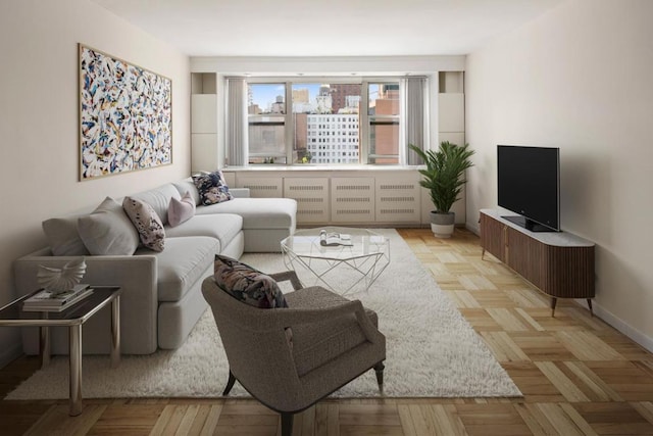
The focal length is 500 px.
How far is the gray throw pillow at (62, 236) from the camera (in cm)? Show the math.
Edge pixels: (42, 222), (88, 254)
Real size ≈ 34.7 cm
Size in the image = √((88 − 42)² + (254 − 222)²) = 56 px
Distance from the camera = focal length × real size / size in the image = 500 × 34.7 / 56 = 309.8 cm
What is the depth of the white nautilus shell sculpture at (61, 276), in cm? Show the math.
Edge pixels: (37, 278), (86, 269)
Real size ≈ 25.2 cm
Size in the image = √((86 − 37)² + (278 − 269)²) = 50 px
Distance from the camera = focal length × real size / size in the image = 500 × 25.2 / 50 = 252.0 cm
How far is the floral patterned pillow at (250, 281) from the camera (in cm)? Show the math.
Edge pixels: (213, 267), (287, 305)
Real size ≈ 33.4 cm
Size in the image = √((287 − 213)² + (305 − 267)²) = 83 px
Distance from the camera = focal length × real size / size in the image = 500 × 33.4 / 83 = 201.2 cm
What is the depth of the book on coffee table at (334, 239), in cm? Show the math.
Edge pixels: (319, 238), (351, 238)
Real size ≈ 28.3 cm
Size in the image = 351 − 319 = 32 px
Distance from the camera = focal length × real size / size in the image = 500 × 28.3 / 32 = 442.2 cm
